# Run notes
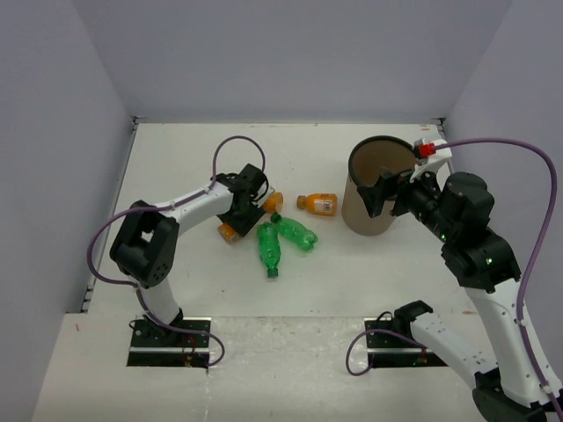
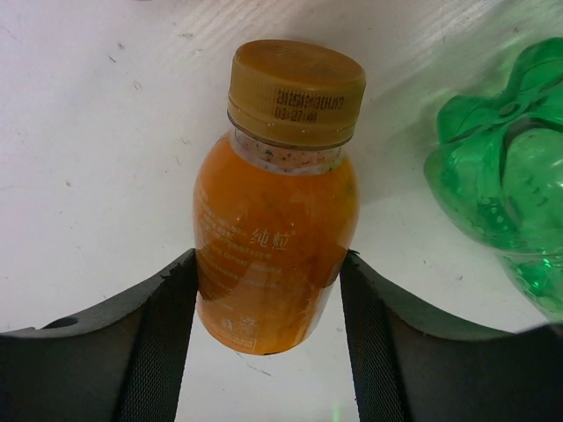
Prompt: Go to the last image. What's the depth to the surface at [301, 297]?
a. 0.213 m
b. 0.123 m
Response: b

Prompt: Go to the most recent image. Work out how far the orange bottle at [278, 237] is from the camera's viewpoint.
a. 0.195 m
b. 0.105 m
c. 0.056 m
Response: b

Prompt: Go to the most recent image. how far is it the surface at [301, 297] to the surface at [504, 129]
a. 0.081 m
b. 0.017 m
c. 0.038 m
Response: a

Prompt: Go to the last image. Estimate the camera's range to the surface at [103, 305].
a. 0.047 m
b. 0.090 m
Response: b

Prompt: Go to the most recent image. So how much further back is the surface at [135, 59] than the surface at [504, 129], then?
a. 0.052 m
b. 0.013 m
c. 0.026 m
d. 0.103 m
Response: a

